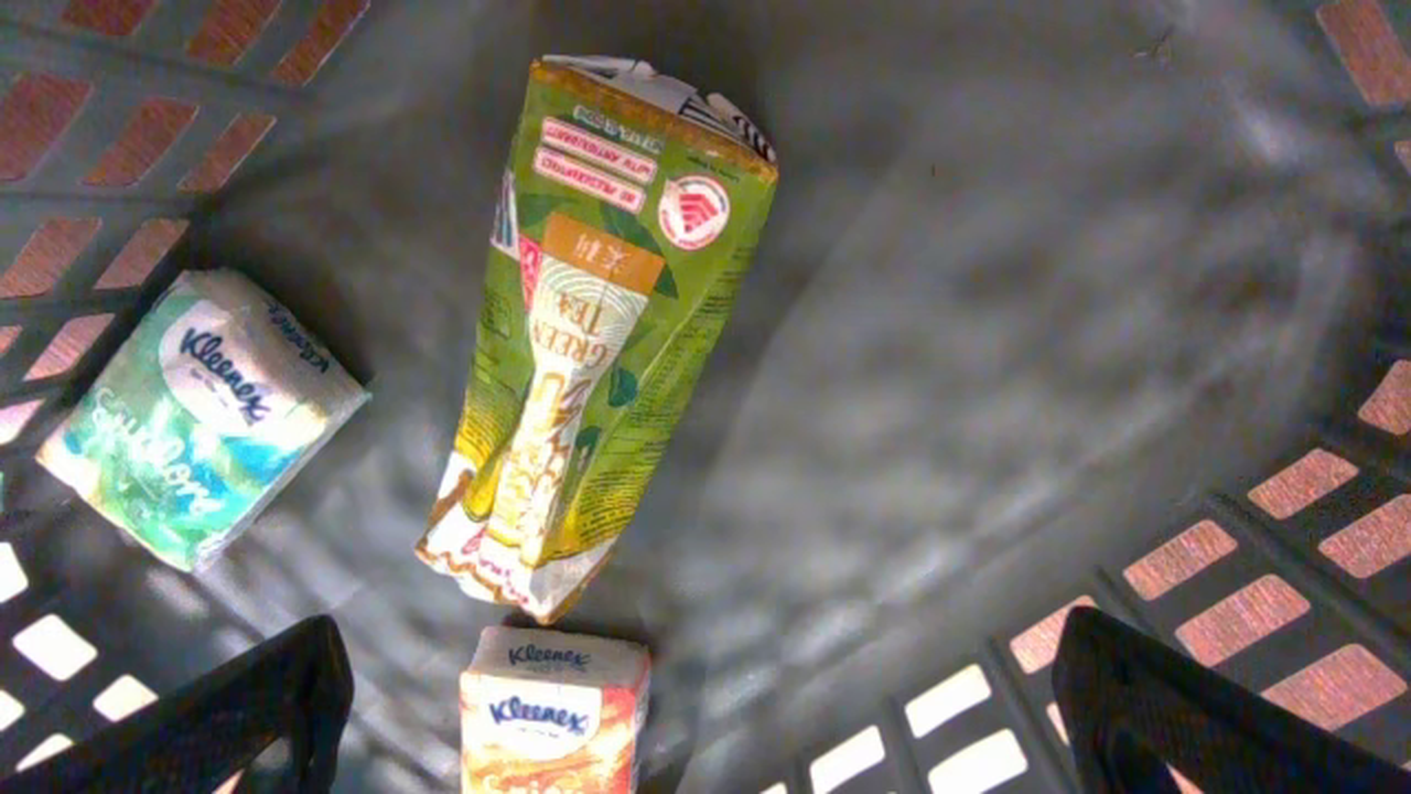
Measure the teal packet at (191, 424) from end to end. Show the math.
Physical size ≈ 7.6 cm
Opposite edges: (106, 517), (292, 317)
Size in the image = √((292 − 106)² + (517 − 317)²) = 273 px
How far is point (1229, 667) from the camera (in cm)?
15.8
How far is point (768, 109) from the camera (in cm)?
17.6
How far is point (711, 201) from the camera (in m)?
0.145
